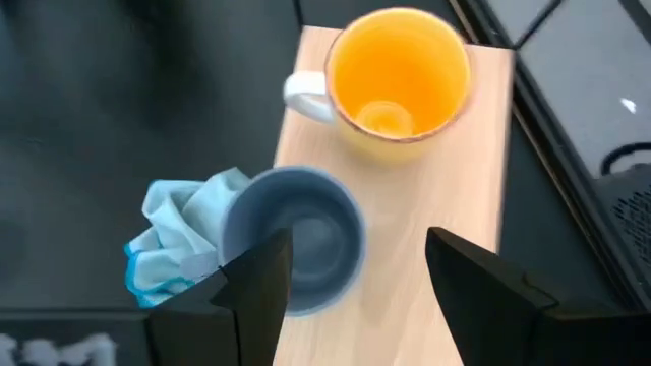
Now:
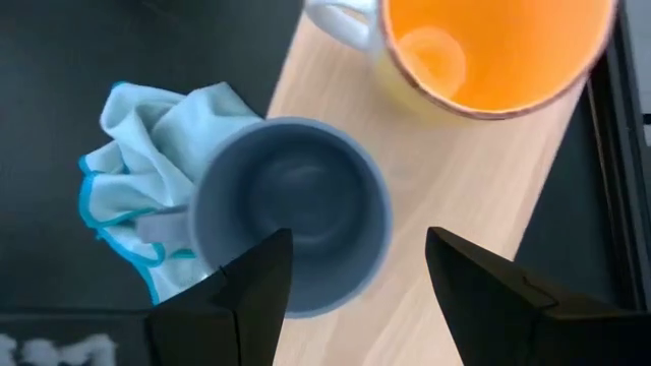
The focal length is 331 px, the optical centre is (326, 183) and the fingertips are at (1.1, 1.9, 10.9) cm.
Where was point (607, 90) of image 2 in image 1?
[531, 116]
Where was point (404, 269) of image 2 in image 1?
[403, 290]
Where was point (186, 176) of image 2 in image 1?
[210, 243]
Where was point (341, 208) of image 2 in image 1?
[338, 245]
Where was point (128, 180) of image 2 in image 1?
[164, 253]
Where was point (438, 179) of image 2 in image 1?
[415, 206]
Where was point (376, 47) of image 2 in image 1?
[333, 113]
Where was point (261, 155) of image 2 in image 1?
[266, 207]
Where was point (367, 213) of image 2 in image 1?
[358, 246]
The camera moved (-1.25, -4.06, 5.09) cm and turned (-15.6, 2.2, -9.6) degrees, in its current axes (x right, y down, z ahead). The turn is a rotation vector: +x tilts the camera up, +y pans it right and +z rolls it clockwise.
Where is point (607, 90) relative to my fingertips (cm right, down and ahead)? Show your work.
Match in image 1: (531, 116)
Lens distortion: small
Without the rotation = (531, 116) rotated by (15.6, -2.2, 9.6) degrees = (546, 56)
Disparity in x = 546 - 607 = -61 px
Pixels from centre = 546 - 326 = 220 px
Depth = (focal length * move right - pixels from centre * move ahead) / disparity = (331 * (-1.25) - 220 * 5.09) / (-61) = (-413.75 - 1119.8) / (-61) = -1533.55 / (-61) = 25.1 cm
Right of the camera ~ 21.6 cm
Down from the camera ~ -7.1 cm
Offset = (right, down, depth) - fingertips = (21.6, -7.1, 25.1) - (1.1, 1.9, 10.9) = (20.5, -9.0, 14.2) cm
If I closed now, would that point be between the fingertips? no
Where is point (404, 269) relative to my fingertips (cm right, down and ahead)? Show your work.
Match in image 1: (403, 290)
Lens distortion: small
Without the rotation = (403, 290) rotated by (15.6, -2.2, 9.6) degrees = (376, 206)
Disparity in y = 206 - 269 = -63 px
Pixels from centre = 206 - 183 = 23 px
Depth = (focal length * move down - pixels from centre * move ahead) / disparity = (331 * (-4.06) - 23 * 5.09) / (-63) = (-1343.86 - 117.07) / (-63) = -1460.93 / (-63) = 23.2 cm
Right of the camera = (x - centre x) * depth / focal length = (404 - 326) * 23.2 / 331 = 5.5 cm
Down from the camera = (y - centre y) * depth / focal length = (269 - 183) * 23.2 / 331 = 6.0 cm
Offset = (right, down, depth) - fingertips = (5.5, 6.0, 23.2) - (1.1, 1.9, 10.9) = (4.4, 4.1, 12.3) cm
If I closed now, would that point be between the fingertips? no
